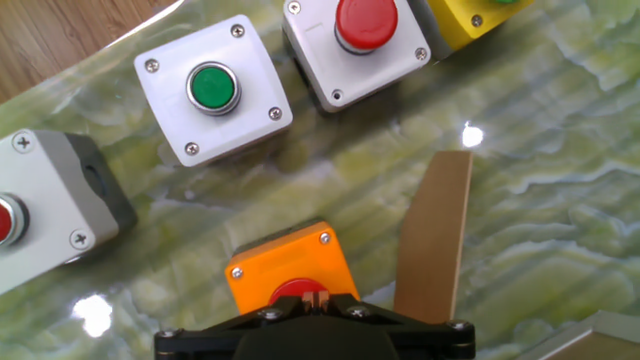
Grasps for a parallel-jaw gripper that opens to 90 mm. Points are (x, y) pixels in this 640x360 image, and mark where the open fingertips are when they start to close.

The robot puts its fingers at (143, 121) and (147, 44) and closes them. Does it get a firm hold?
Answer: No

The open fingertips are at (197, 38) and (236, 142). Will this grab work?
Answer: Yes

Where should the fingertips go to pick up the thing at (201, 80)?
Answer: [[169, 106], [257, 77]]

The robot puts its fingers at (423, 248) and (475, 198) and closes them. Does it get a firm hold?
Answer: No

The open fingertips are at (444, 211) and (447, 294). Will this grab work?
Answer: No

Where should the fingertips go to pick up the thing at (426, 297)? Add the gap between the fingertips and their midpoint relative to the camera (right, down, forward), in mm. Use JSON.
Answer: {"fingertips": [[386, 291], [466, 319]], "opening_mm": 53, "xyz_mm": [63, 79, 276]}

